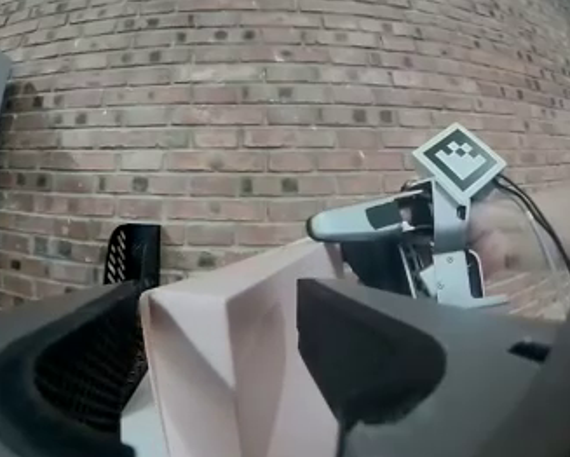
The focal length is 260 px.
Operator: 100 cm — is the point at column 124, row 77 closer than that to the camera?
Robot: Yes
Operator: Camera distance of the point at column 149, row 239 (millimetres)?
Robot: Roughly 561 mm
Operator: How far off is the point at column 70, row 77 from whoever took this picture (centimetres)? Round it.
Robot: Roughly 48 cm
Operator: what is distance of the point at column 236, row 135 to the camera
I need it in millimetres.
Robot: Roughly 596 mm
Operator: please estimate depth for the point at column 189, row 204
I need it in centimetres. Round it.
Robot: Roughly 59 cm
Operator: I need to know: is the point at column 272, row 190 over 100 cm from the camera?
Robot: No
